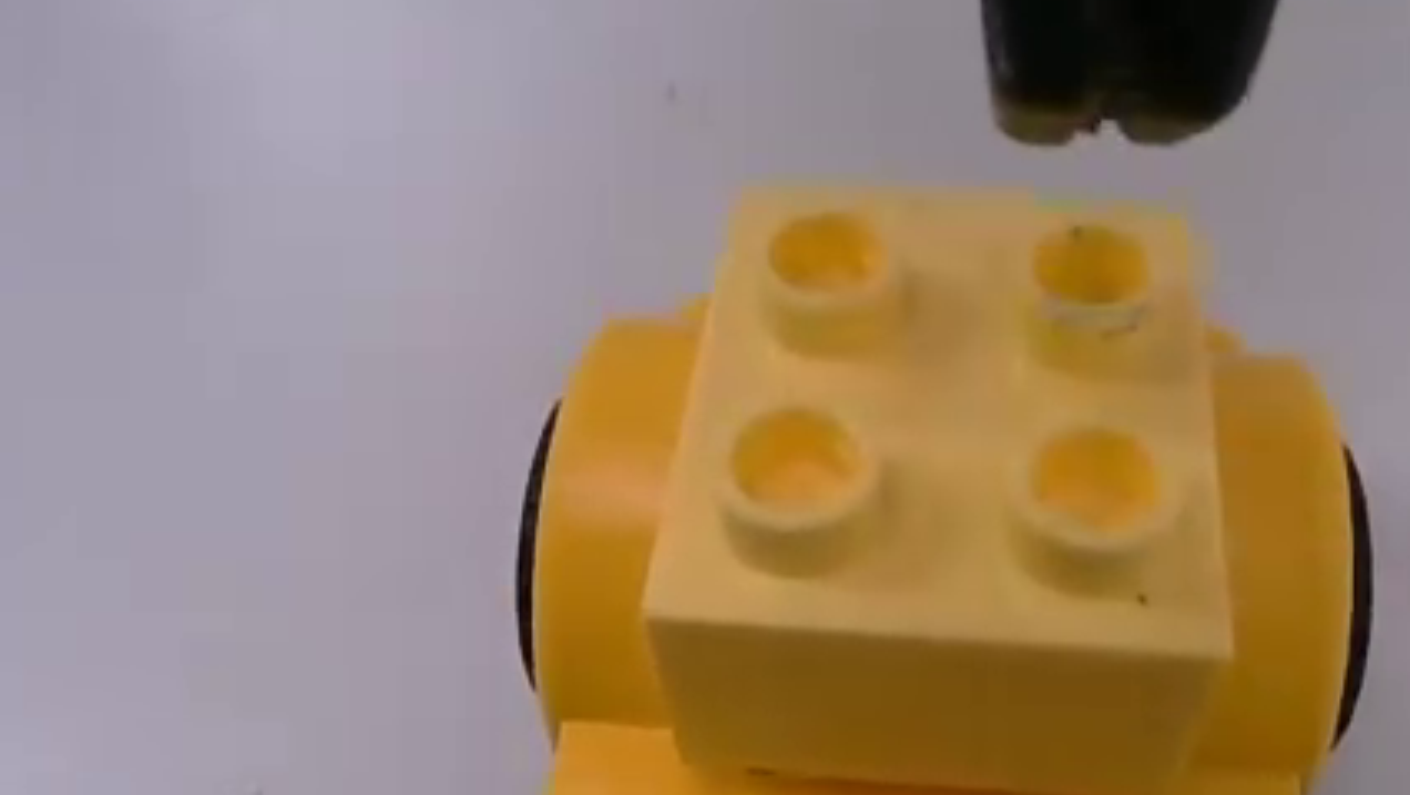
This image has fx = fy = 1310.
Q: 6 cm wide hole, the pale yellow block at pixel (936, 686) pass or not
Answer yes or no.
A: yes
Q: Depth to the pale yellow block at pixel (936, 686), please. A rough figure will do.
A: Maybe 8 cm.
